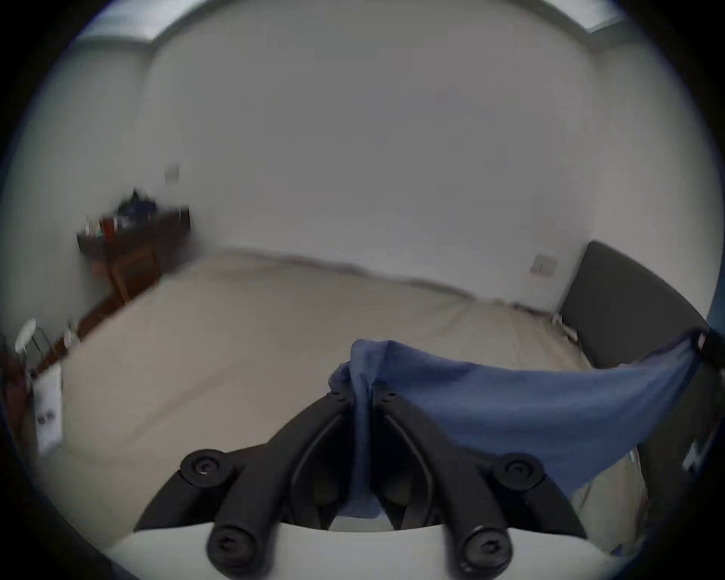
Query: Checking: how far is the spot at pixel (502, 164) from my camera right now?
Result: Roughly 652 millimeters from the viewpoint.
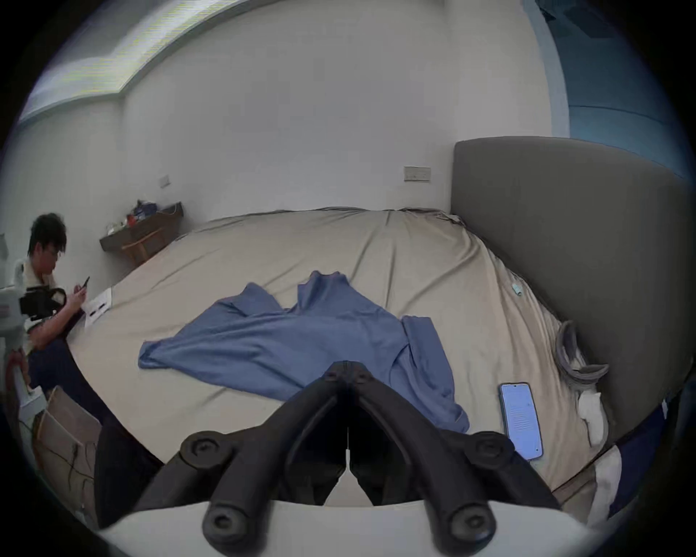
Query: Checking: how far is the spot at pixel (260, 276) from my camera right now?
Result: Roughly 661 millimeters from the viewpoint.
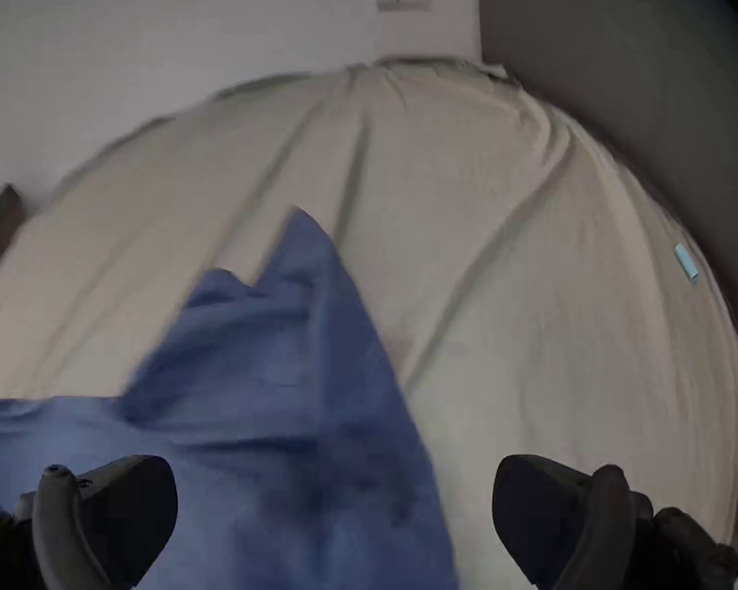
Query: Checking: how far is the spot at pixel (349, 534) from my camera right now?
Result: Roughly 129 millimeters from the viewpoint.
